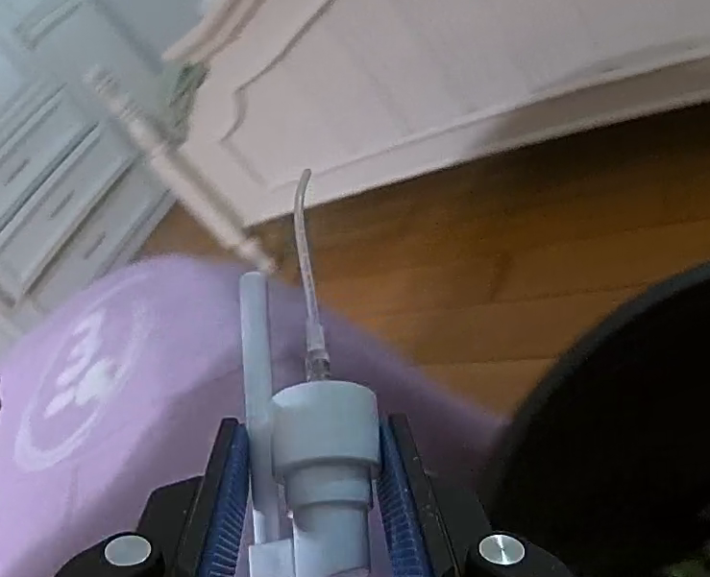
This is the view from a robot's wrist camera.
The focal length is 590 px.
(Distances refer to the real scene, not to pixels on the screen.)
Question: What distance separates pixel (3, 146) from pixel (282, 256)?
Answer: 144.3 centimetres

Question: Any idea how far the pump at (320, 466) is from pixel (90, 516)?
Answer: 17.9 centimetres

